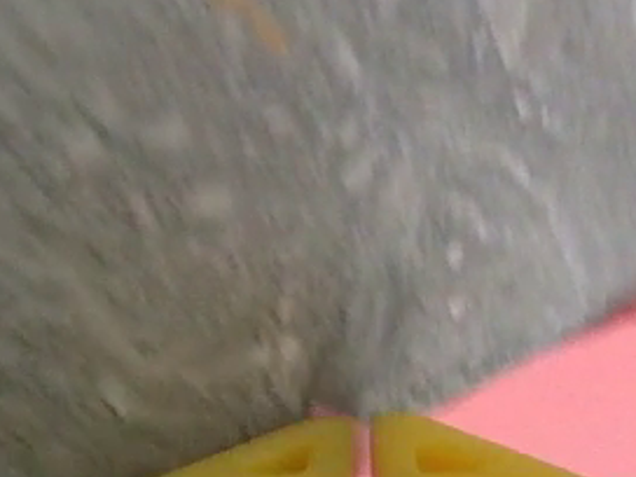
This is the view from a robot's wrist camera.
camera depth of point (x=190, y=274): 7.7 centimeters.
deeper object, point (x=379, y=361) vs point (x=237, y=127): Point (x=379, y=361).
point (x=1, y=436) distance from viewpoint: 7.3 centimeters.
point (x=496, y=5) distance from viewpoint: 8.6 centimeters.
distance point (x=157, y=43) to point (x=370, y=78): 2.1 centimeters.
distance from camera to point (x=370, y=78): 8.0 centimeters.
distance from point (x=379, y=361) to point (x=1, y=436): 3.9 centimeters.
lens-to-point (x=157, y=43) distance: 6.7 centimeters.
